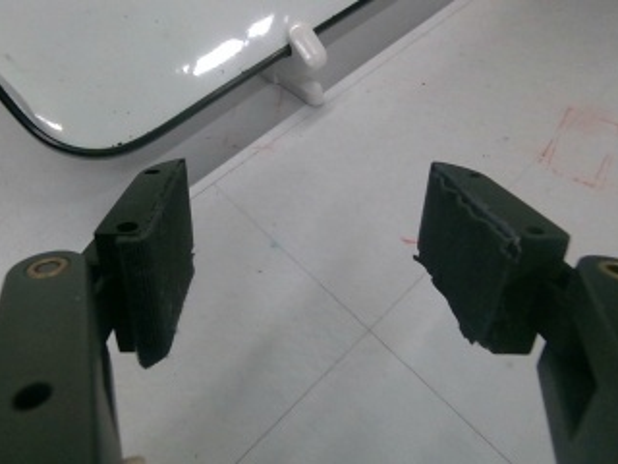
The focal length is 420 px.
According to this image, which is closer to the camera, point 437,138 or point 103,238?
point 103,238

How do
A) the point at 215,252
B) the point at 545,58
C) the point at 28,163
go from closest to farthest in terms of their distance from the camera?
the point at 215,252 → the point at 28,163 → the point at 545,58

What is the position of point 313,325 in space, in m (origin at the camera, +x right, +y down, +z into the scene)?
(0.002, 0.034, 0.154)

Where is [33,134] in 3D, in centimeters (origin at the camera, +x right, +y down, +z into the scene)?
(-9.8, -3.5, 14.3)

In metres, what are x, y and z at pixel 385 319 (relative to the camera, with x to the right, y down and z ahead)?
(0.028, 0.032, 0.156)

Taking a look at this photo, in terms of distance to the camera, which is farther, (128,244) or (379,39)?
(379,39)

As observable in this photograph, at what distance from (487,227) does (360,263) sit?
84 mm

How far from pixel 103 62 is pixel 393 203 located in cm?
12.9

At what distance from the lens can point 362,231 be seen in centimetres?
17.5

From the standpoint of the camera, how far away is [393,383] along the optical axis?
0.474 feet

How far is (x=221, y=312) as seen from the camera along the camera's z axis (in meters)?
0.156

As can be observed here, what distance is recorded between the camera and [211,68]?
17.3cm

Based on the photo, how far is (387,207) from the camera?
7.14 inches

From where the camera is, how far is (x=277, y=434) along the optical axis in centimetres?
13.5

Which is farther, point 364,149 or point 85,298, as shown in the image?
point 364,149

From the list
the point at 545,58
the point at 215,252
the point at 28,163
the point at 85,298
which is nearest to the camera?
the point at 85,298

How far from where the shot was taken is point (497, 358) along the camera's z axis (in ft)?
0.493

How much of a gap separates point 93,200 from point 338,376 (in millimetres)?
132

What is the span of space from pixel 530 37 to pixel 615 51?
43 millimetres

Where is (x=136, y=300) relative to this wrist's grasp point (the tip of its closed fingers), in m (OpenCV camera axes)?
(-0.031, 0.018, -0.028)

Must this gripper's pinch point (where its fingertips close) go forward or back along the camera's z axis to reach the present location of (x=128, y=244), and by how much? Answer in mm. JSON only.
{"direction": "back", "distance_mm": 32}

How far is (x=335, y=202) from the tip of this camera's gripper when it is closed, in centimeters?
7.6

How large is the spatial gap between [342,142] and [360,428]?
0.123 meters

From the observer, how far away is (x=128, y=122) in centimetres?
15.9

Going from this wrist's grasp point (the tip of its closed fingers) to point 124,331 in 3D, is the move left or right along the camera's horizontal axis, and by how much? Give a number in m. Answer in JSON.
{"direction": "left", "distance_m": 0.035}

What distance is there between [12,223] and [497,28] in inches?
10.75

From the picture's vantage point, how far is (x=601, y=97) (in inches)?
8.49
